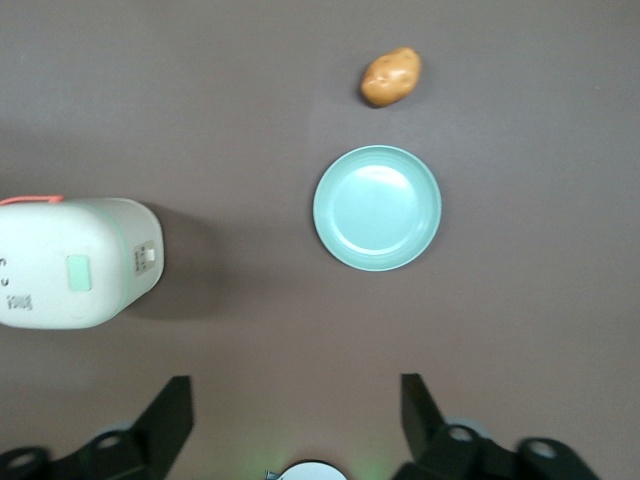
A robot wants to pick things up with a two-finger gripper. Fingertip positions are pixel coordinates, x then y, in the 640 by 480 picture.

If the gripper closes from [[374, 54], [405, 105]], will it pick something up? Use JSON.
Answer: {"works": true}

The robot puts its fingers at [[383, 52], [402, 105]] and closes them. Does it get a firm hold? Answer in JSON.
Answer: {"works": true}

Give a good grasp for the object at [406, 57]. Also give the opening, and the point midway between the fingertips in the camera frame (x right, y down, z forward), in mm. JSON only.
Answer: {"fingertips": [[378, 52], [401, 107]], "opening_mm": 86, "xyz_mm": [98, -239, 571]}

